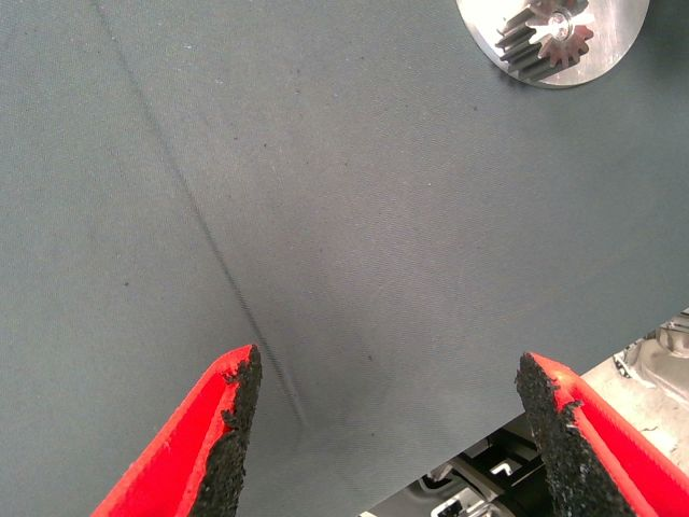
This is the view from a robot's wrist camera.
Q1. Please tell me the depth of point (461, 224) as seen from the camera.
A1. 24.4 centimeters, roughly.

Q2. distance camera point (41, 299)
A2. Estimated at 18.9 centimeters.

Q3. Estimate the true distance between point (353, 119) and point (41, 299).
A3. roughly 17.3 centimeters

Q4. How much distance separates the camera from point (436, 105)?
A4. 23.3 centimeters.

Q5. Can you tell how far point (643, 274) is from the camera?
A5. It's roughly 28.1 centimeters from the lens.

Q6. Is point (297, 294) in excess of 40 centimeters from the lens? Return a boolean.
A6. false

